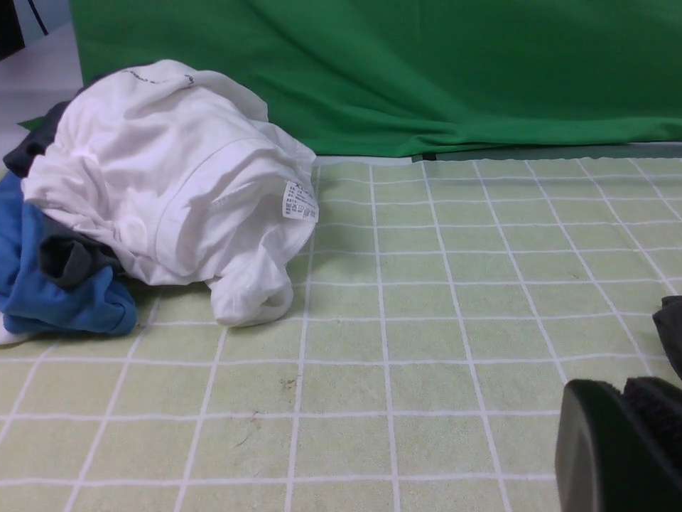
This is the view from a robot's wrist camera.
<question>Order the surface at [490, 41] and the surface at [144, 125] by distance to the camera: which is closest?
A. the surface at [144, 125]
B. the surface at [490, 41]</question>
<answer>A. the surface at [144, 125]</answer>
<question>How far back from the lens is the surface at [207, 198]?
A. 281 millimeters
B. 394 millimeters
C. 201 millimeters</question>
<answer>B. 394 millimeters</answer>
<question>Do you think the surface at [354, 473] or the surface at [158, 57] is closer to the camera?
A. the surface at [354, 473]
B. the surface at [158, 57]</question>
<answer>A. the surface at [354, 473]</answer>
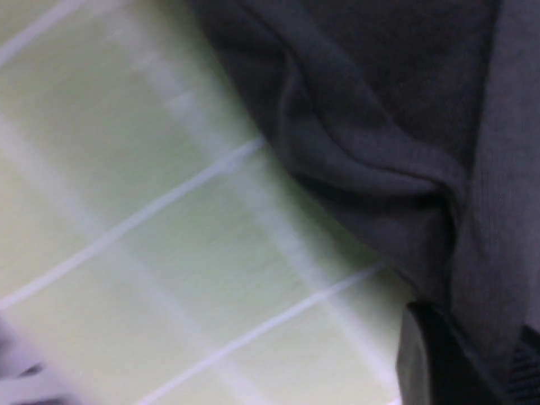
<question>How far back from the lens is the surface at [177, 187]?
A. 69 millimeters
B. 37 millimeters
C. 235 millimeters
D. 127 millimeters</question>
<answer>D. 127 millimeters</answer>
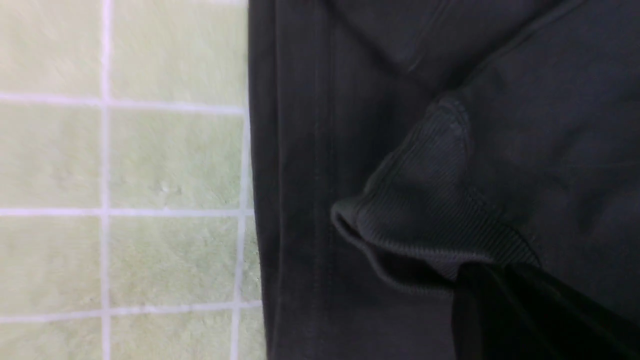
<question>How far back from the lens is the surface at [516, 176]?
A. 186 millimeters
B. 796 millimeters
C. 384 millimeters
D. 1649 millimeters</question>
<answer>A. 186 millimeters</answer>
